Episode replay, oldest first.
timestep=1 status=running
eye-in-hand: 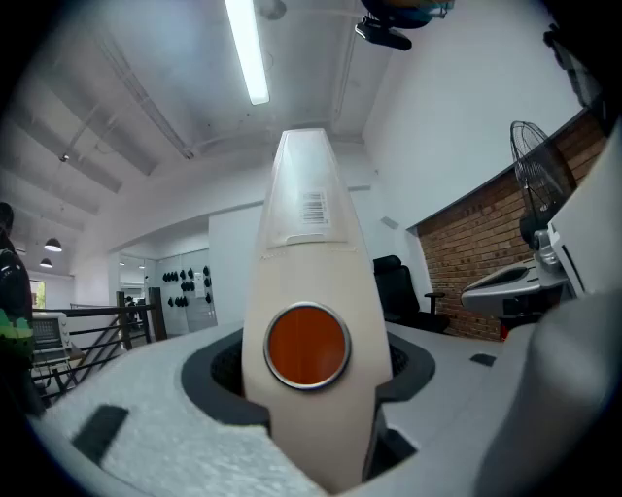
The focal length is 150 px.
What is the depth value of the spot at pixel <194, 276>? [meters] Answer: 3.46 m.
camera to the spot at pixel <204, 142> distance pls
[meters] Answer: 1.62 m.
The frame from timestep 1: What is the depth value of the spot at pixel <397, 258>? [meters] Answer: 1.59 m.
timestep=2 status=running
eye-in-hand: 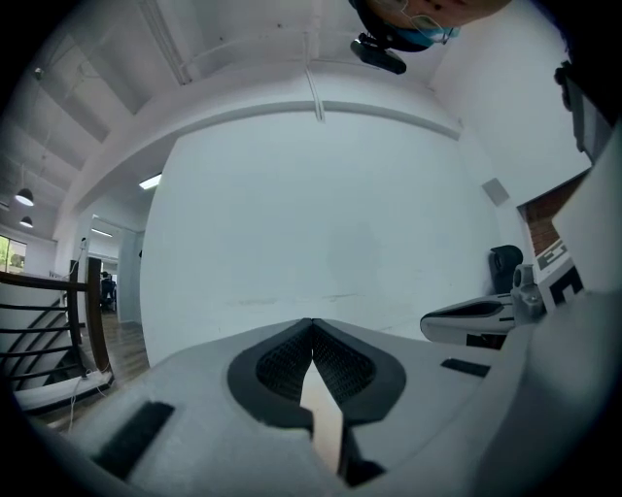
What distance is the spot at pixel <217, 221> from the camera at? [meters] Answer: 0.57 m.
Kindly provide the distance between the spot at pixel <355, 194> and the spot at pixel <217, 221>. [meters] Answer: 0.61 m.
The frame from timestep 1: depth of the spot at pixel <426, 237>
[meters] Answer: 1.49 m.
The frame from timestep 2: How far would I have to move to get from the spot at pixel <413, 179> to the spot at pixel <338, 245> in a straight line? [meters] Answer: 0.57 m.
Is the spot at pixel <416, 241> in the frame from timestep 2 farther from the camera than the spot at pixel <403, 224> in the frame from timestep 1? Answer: No.
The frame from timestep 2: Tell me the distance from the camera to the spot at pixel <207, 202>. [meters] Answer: 0.59 m.
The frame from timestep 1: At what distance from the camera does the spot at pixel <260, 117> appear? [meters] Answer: 1.70 m.
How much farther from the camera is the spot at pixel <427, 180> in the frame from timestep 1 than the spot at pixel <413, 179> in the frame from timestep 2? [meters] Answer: 0.53 m.
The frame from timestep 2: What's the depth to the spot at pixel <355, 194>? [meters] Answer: 0.61 m.
